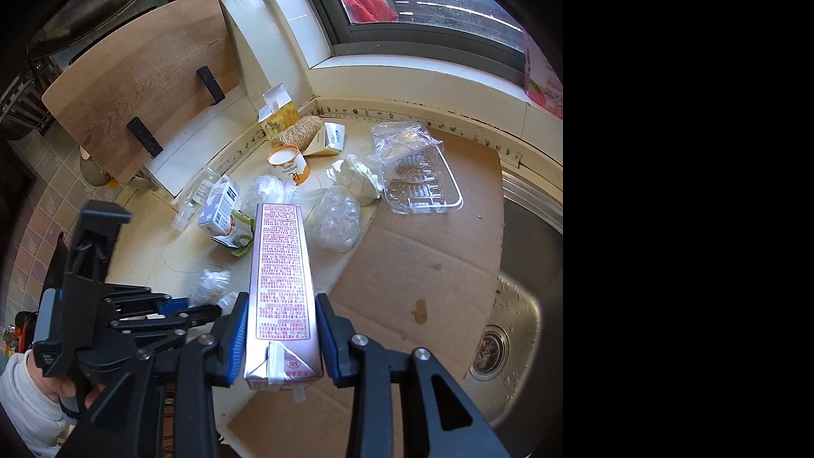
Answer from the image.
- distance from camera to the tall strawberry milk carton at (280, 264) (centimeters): 13
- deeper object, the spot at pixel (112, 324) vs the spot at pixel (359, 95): spot at pixel (359, 95)
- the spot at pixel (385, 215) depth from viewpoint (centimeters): 22
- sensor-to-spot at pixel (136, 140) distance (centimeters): 25
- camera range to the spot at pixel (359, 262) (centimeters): 21
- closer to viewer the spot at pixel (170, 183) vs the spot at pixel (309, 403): spot at pixel (309, 403)
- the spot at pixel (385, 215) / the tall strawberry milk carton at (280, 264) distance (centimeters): 16
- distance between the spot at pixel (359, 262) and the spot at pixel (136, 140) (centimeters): 36
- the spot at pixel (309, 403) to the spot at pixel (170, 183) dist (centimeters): 41
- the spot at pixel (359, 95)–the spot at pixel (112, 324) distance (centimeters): 49
